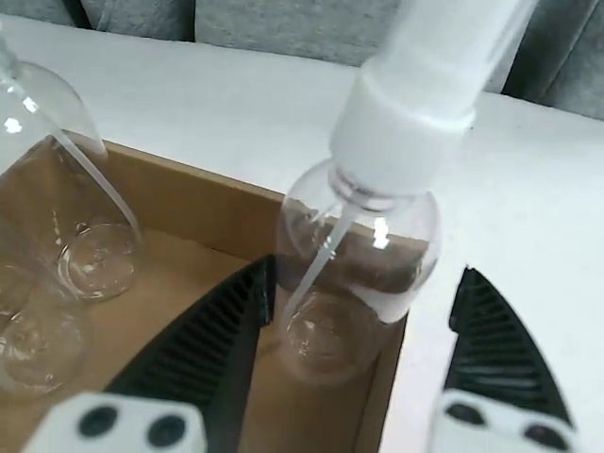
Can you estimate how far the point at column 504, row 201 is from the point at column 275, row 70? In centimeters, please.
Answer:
17.9
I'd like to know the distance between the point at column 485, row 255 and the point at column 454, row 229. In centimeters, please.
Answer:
2.0
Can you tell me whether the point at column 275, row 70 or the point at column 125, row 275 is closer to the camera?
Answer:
point at column 125, row 275
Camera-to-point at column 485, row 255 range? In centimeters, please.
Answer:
21.8
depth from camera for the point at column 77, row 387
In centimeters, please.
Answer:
16.8
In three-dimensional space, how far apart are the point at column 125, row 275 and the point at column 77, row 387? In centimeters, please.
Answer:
5.1
